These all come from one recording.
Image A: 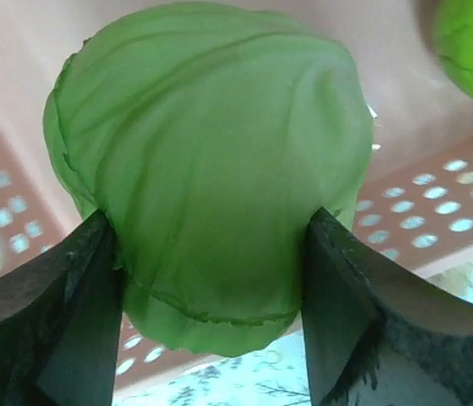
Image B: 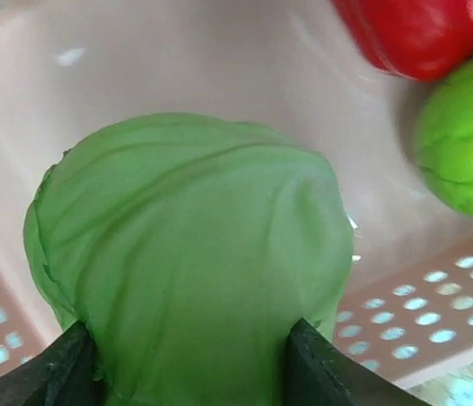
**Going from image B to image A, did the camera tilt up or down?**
Down.

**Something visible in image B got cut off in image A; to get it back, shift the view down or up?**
Up.

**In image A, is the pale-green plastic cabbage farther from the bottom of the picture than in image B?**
Yes.

